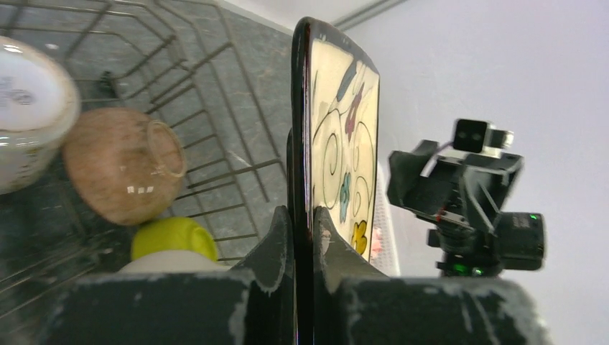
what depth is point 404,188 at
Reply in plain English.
Depth: 35.1 centimeters.
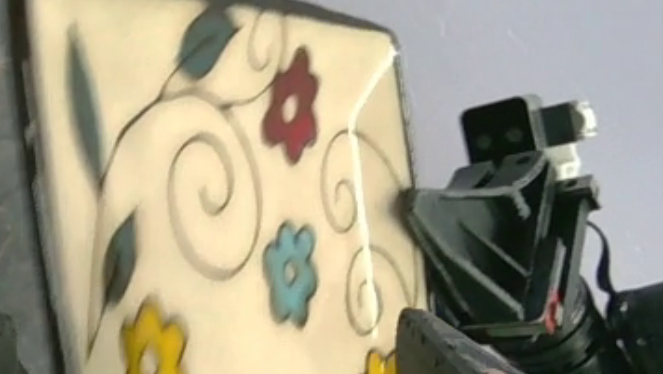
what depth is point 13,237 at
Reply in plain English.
Depth: 60.6 centimeters.
